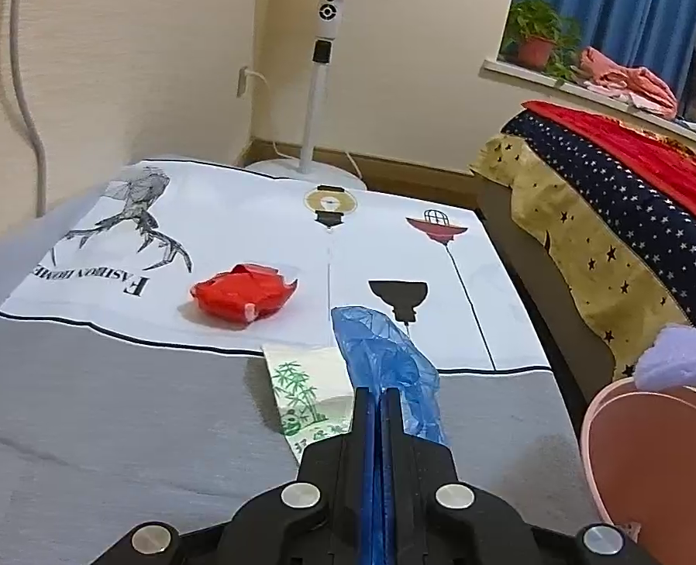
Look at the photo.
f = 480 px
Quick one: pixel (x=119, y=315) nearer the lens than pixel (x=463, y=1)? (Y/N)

Y

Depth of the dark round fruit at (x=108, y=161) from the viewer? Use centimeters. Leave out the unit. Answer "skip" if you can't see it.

skip

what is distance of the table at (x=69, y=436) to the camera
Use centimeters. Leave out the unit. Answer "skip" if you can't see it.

24.7

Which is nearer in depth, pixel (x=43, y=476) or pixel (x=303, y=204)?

pixel (x=43, y=476)

